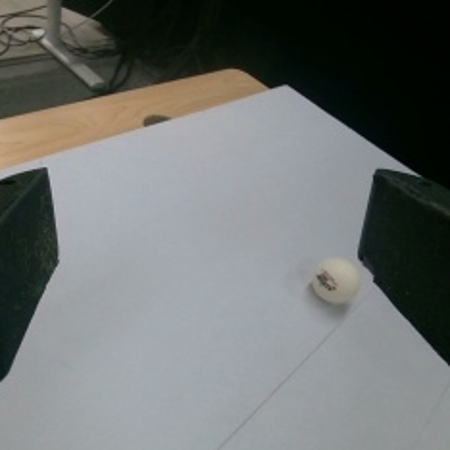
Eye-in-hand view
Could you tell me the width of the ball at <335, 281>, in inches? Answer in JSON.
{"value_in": 1.5}
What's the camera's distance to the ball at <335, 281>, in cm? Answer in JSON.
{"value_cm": 34.8}
